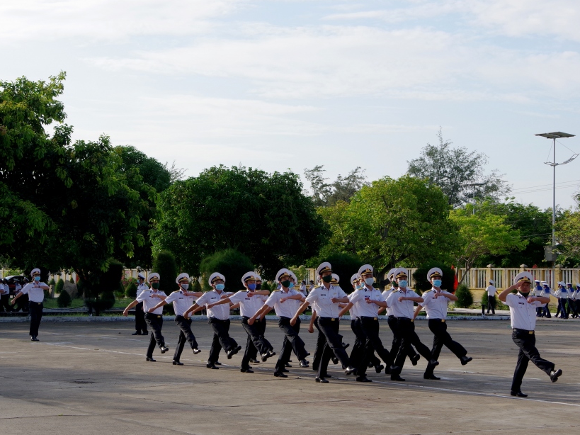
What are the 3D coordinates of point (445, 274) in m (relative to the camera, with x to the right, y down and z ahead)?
(7.55, 2.79, 43.71)

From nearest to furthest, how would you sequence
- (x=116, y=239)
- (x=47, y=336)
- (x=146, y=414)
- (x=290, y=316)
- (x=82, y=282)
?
(x=146, y=414) → (x=290, y=316) → (x=47, y=336) → (x=116, y=239) → (x=82, y=282)

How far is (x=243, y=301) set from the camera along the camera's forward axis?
16.7m

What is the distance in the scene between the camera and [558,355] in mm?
21530

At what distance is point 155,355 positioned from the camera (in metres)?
19.6

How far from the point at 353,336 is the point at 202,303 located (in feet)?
31.1

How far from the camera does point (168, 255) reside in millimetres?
38260

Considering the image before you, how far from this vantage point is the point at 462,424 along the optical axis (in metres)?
10.4

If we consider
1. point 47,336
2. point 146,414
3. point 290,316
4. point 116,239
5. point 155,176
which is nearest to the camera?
point 146,414

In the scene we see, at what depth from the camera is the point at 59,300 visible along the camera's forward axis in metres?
47.6

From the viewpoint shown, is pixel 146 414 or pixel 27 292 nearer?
pixel 146 414

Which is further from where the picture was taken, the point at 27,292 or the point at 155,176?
the point at 155,176

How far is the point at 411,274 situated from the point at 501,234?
35.6ft

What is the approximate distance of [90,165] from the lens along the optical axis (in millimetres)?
35152

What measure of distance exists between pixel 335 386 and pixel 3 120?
22670 millimetres

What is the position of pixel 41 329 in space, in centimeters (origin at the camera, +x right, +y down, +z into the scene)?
(-819, 370, 2874)

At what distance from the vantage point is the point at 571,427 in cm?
1044

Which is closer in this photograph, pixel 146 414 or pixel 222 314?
pixel 146 414

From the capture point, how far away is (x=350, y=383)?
1484 centimetres

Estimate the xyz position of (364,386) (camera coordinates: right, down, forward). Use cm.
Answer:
(120, 274, 1442)

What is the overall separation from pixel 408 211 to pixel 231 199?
12.7 meters

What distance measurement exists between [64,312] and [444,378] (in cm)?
2710

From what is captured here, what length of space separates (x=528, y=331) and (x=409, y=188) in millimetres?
37105
